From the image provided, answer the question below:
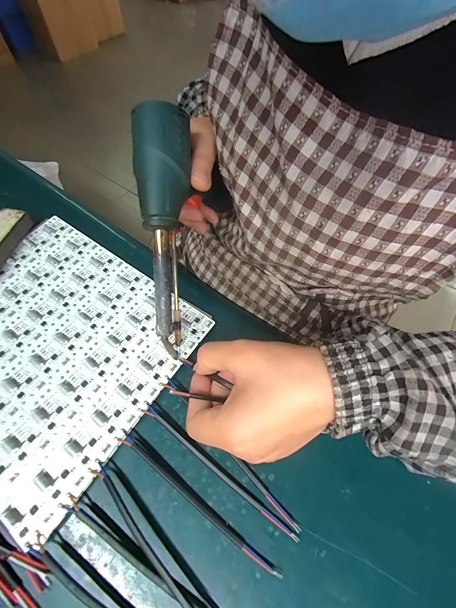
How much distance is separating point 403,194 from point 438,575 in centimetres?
24.6

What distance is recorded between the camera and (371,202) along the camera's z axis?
15.9 cm

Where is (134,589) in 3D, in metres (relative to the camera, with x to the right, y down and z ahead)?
(-0.061, 0.185, 0.175)

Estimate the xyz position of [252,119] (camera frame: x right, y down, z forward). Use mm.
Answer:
(17, -130, 191)

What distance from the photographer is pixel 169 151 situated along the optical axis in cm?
19.4

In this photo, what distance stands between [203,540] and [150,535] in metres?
0.038

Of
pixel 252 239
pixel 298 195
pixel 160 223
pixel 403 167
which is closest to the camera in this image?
pixel 403 167

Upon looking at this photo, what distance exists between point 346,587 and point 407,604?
0.039 metres

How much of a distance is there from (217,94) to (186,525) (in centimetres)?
31.7

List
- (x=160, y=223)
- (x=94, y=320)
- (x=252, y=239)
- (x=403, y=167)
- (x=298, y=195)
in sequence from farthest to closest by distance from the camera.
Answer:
(x=94, y=320)
(x=252, y=239)
(x=160, y=223)
(x=298, y=195)
(x=403, y=167)

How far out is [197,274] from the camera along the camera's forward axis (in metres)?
0.341

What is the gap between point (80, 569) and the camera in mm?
180

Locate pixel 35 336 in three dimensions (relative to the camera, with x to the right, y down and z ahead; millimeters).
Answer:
(-179, 30, 251)

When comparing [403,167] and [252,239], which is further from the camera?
[252,239]

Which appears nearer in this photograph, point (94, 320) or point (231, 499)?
point (231, 499)

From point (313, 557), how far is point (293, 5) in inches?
69.26

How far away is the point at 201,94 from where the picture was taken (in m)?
0.281

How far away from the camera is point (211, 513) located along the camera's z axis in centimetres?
19.3

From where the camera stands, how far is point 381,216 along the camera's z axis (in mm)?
164

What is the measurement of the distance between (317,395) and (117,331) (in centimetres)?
18.5

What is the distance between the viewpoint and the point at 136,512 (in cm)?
19.6

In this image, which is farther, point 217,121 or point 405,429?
point 217,121

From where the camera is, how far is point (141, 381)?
0.232m
